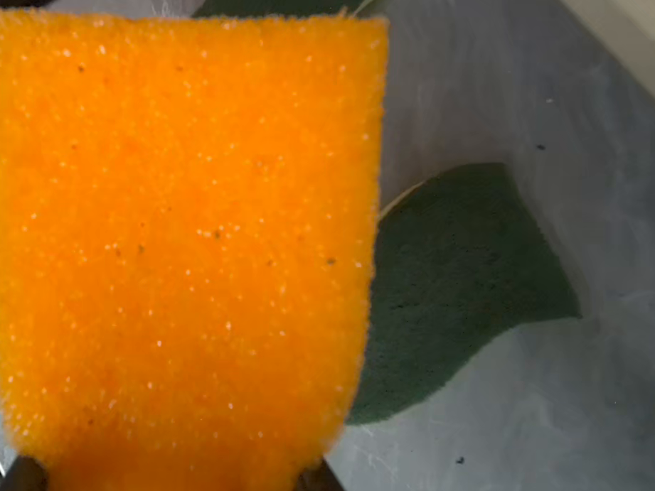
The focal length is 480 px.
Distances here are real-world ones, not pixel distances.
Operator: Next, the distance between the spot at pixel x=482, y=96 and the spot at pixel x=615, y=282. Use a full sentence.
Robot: As the crow flies, the spot at pixel x=482, y=96 to the spot at pixel x=615, y=282 is 9.6 cm.
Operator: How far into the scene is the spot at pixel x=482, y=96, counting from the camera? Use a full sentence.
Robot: The camera sees the spot at pixel x=482, y=96 at a depth of 25.9 cm.
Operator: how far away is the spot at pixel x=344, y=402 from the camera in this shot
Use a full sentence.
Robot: The image puts the spot at pixel x=344, y=402 at a depth of 9.4 cm.
